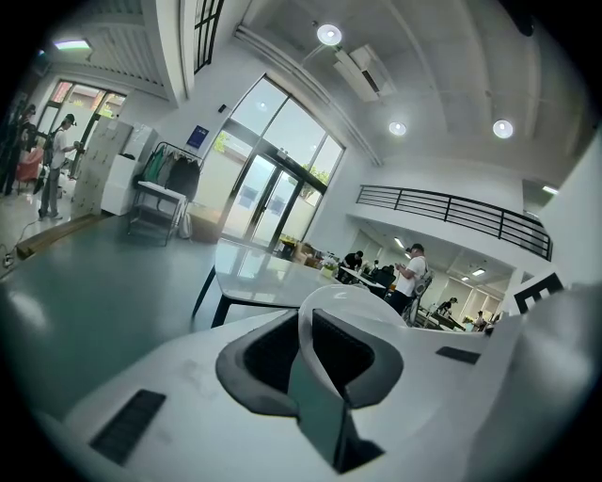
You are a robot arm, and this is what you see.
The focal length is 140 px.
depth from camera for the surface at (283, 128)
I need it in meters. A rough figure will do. That's 3.2m.
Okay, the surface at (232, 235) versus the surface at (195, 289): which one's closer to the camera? It's the surface at (195, 289).
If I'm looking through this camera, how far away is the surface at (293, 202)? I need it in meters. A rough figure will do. About 4.0m from the camera.
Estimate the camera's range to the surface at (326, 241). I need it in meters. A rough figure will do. Roughly 4.9m.
